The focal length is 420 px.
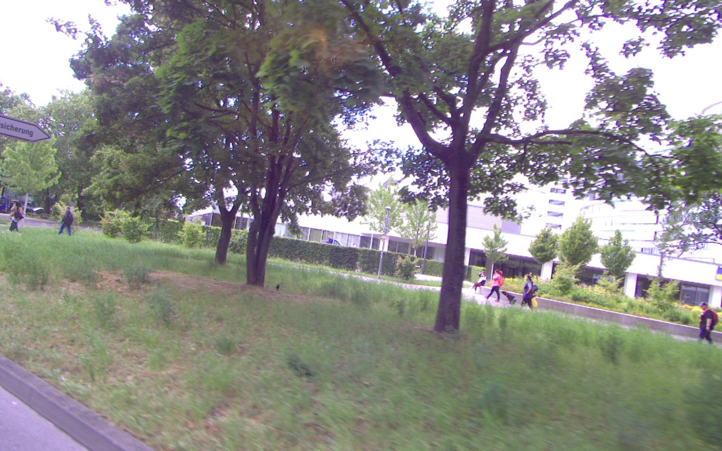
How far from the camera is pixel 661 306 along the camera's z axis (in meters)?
19.5

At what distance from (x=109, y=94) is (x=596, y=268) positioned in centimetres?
5445

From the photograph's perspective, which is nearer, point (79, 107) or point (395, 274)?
point (395, 274)

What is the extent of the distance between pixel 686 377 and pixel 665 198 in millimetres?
3481

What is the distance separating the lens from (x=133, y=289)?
831cm

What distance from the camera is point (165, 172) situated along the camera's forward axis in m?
10.2

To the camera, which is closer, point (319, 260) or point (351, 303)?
point (351, 303)

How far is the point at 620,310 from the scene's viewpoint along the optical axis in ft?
62.8

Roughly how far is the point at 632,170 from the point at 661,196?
9.68ft

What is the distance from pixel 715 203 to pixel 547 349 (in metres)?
15.6

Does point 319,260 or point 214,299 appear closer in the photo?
point 214,299

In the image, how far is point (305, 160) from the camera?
988 centimetres

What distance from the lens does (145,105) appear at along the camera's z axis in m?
8.19

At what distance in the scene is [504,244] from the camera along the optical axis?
139ft

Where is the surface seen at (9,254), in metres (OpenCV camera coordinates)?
(-6.99, 0.56, 8.57)

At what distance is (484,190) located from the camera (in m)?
11.8

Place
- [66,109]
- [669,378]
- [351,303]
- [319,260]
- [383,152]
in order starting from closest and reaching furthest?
[669,378], [351,303], [383,152], [319,260], [66,109]

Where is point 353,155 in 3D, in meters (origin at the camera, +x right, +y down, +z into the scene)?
(-0.17, -1.80, 11.29)

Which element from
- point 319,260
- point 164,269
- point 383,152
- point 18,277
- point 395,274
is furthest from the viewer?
point 319,260

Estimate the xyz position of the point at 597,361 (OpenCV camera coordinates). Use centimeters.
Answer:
(403, 222, 689)

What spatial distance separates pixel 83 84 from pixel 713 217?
22.3 meters

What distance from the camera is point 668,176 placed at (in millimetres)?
8043

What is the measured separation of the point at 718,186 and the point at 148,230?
96.8 ft
